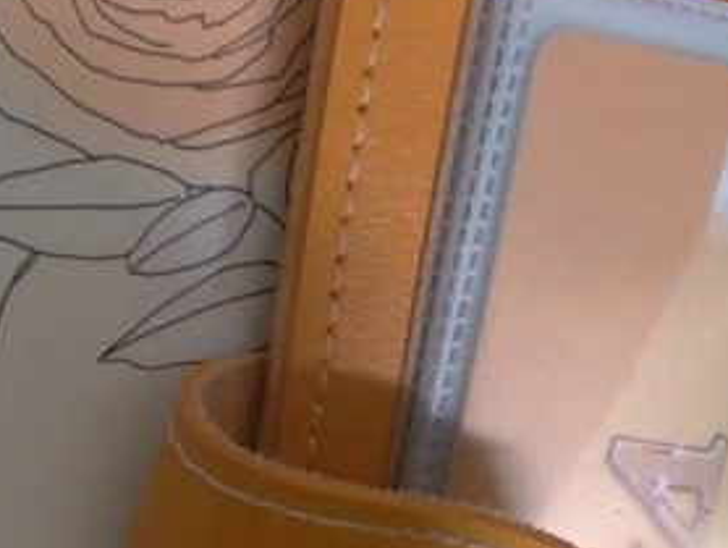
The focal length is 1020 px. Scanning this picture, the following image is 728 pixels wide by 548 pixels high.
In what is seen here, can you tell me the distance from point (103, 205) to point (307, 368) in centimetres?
2.1

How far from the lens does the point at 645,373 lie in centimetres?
9.6

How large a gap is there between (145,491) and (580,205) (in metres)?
0.04

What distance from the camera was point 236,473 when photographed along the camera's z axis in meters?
0.08

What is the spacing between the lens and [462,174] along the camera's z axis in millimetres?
83

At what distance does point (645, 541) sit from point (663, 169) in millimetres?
38

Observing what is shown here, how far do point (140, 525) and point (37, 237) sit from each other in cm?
2.4

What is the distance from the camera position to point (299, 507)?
77 mm

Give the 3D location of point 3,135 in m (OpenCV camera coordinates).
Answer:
(-0.026, -0.010, 0.073)

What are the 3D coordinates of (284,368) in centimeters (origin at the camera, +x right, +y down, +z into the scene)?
(-0.7, 0.8, 8.3)

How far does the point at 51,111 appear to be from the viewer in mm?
74

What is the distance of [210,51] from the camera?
7.9 cm

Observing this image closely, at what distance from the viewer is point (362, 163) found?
8.0cm

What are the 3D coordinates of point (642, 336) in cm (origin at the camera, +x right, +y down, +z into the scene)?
(2.6, 0.6, 9.4)

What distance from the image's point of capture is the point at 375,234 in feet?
0.27

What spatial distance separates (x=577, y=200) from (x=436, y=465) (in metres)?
0.03

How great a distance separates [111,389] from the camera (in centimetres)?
8.1
